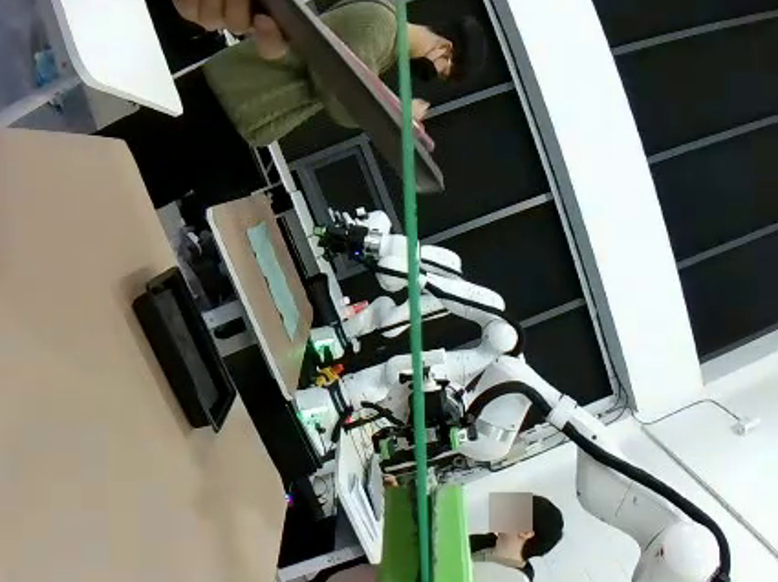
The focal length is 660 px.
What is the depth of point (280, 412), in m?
1.848
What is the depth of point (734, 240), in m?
5.027
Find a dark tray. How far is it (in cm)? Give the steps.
Location: (182, 343)
Endpoints: (151, 280), (221, 425)
Apparent span = sqrt((221 - 151)^2 + (425 - 280)^2) = 161 px
Physical span: about 18.6 cm
Depth = focal length * physical span / apparent span = 660 * 18.6 / 161 = 76.2 cm
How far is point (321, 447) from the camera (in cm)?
200.5
